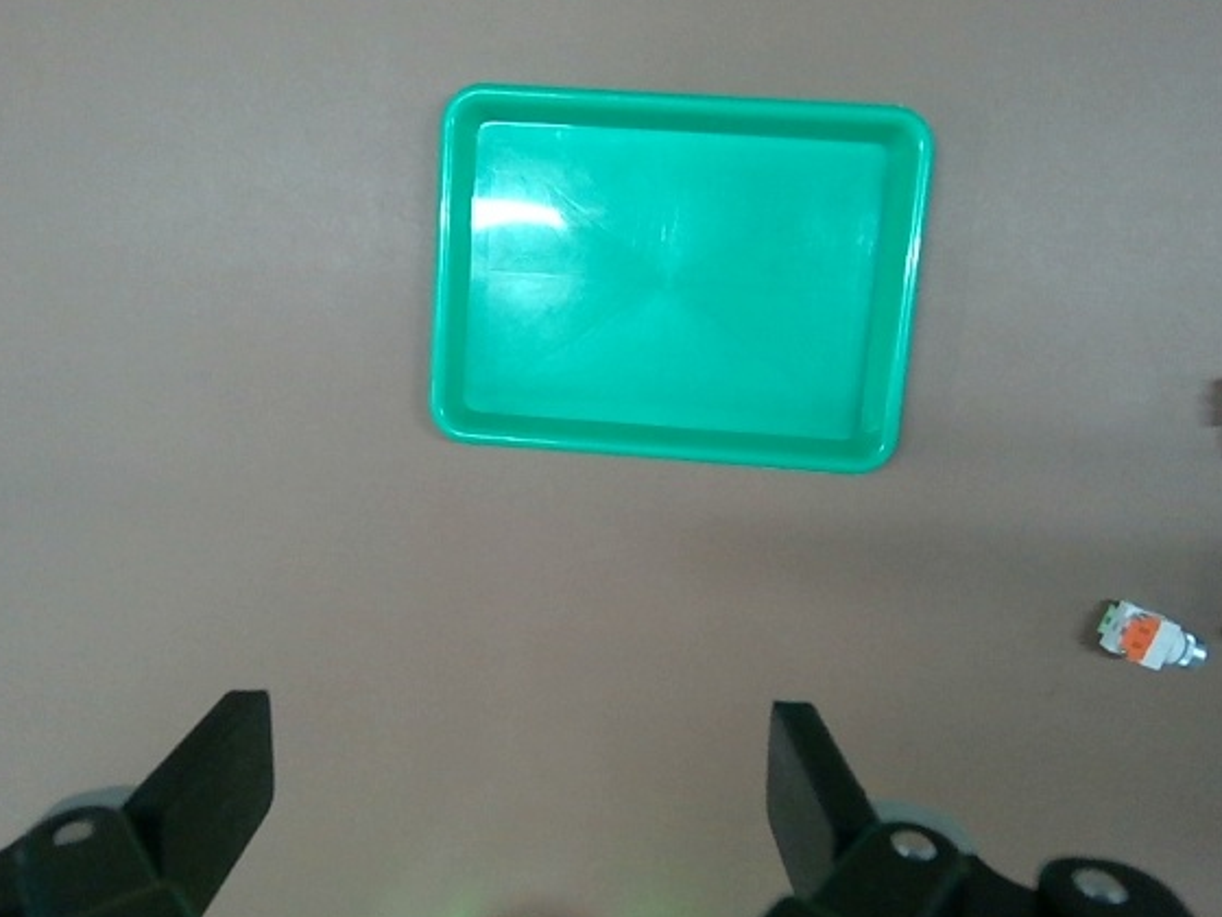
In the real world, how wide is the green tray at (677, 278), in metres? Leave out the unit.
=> 0.336
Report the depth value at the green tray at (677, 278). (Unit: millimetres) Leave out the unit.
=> 618
